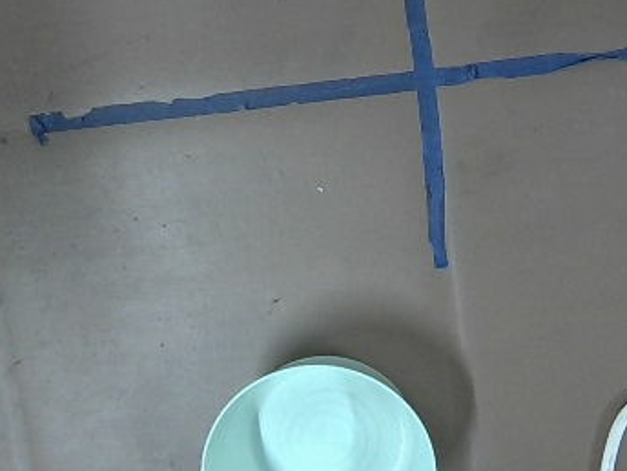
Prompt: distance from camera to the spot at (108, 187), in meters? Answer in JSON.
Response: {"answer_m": 0.465}

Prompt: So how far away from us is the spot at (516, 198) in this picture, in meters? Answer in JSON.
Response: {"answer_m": 0.439}

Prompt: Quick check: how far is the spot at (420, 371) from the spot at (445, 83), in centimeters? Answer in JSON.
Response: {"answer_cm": 15.9}

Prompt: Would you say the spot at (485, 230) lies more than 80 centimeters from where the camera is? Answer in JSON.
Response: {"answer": false}

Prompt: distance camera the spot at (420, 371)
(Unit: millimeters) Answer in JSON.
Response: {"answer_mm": 467}

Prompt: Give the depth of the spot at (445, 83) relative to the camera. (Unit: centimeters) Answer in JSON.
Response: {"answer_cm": 43.0}

